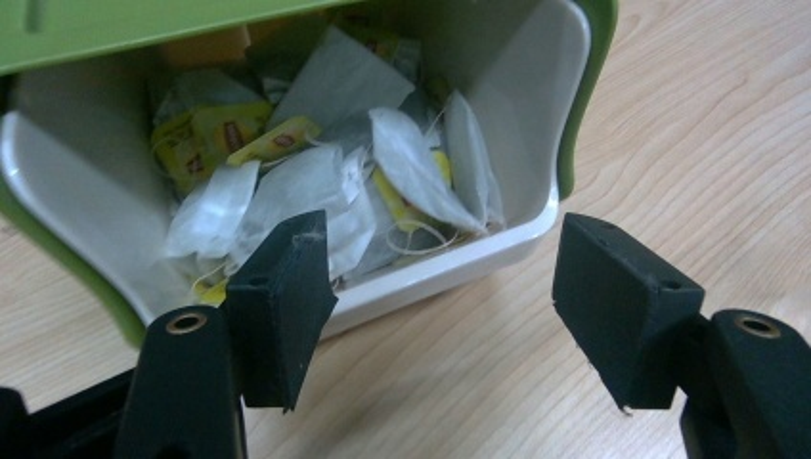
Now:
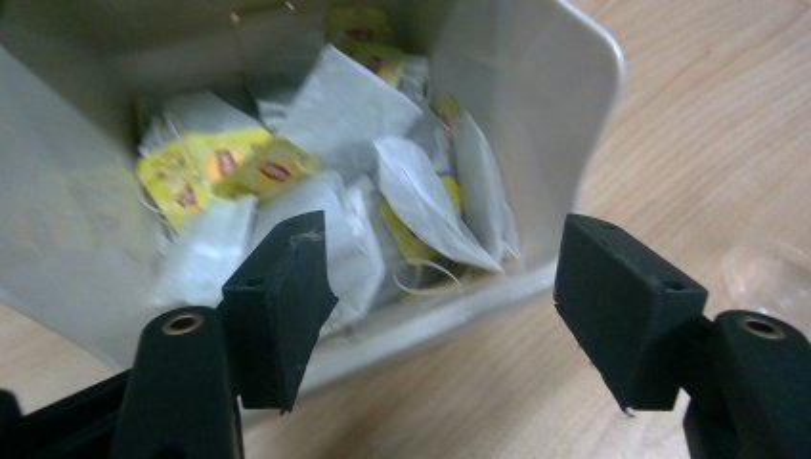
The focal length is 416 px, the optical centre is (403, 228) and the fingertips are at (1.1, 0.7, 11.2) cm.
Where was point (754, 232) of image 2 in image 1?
[803, 280]
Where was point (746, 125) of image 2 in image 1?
[789, 161]
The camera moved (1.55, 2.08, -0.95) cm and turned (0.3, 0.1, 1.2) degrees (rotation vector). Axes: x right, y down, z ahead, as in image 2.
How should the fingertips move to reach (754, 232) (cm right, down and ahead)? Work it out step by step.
Same point in image 1: (803, 280)
Lens distortion: small
Without the rotation = (803, 280) rotated by (-0.3, -0.1, -1.2) degrees = (803, 274)
Disparity in x = 803 − 754 = 49 px
Pixels from centre = 803 − 403 = 400 px
Depth = (focal length × move right − pixels from centre × move ahead) ÷ disparity = (416 × 1.55 − 400 × (-0.95)) ÷ 49 = (644.8 − (-380)) ÷ 49 = 1024.8 ÷ 49 = 20.9 cm
Right of the camera ≈ 17.9 cm
Down from the camera ≈ 0.2 cm
Offset = (right, down, depth) − fingertips = (17.9, 0.2, 20.9) − (1.1, 0.7, 11.2) = (16.8, -0.5, 9.7) cm
Would closing now pinch that exact spot? no
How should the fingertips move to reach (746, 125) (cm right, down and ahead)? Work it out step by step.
Same point in image 1: (789, 161)
Lens distortion: small
Without the rotation = (789, 161) rotated by (-0.3, -0.1, -1.2) degrees = (786, 155)
Disparity in x = 786 − 746 = 40 px
Pixels from centre = 786 − 403 = 383 px
Depth = (focal length × move right − pixels from centre × move ahead) ÷ disparity = (416 × 1.55 − 383 × (-0.95)) ÷ 40 = (644.8 − (-363.85)) ÷ 40 = 1008.65 ÷ 40 = 25.2 cm
Right of the camera ≈ 21.1 cm
Down from the camera ≈ -6.4 cm
Offset = (right, down, depth) − fingertips = (21.1, -6.4, 25.2) − (1.1, 0.7, 11.2) = (20.0, -7.1, 14.0) cm
Would closing now pinch that exact spot? no
